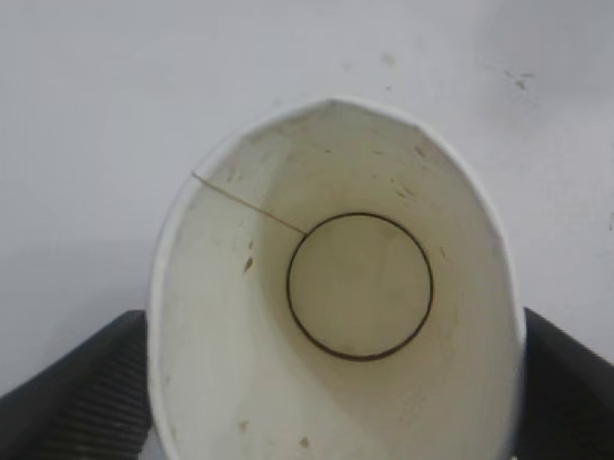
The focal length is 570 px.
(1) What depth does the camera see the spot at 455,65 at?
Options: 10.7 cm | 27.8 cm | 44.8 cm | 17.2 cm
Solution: 27.8 cm
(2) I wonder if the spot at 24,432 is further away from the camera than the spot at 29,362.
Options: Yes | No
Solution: No
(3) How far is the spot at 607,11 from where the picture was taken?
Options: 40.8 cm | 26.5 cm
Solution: 26.5 cm
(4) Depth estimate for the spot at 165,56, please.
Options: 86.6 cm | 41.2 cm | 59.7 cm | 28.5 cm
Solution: 28.5 cm
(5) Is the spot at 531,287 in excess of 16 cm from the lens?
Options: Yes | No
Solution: Yes
